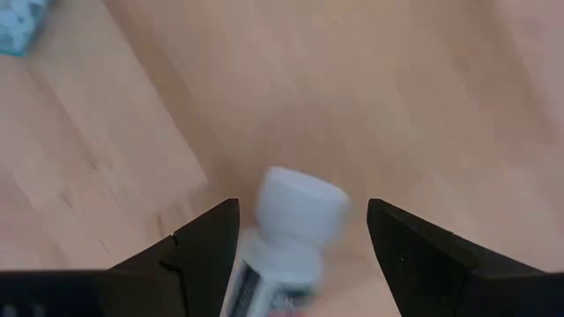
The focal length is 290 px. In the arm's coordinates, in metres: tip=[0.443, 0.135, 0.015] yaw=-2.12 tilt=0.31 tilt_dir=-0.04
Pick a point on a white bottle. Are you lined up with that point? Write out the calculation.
White bottle: at (302, 206)
Spot straight below the gripper: (308, 201)
Error right in the image ≈ -0.003 m
Error up in the image ≈ -0.003 m
Image right, in the arm's axes = (cos(yaw), sin(yaw)) = (cos(-2.12), sin(-2.12)) = (-0.522, -0.853)
Image up, in the arm's axes = (-sin(yaw), cos(yaw)) = (0.853, -0.522)
Move = error right × image right + error up × image up = -0.003 × (-0.522, -0.853) + (-0.003) × (0.853, -0.522) = (-0.001, 0.004) m
Target = tip + move = (0.443, 0.135) + (-0.001, 0.004) = (0.442, 0.139) m
Distance to move = √((-0.001)² + 0.004²) = 0.004 m
Lined up (within 0.02 m)? 0.004 < 0.02, so yes
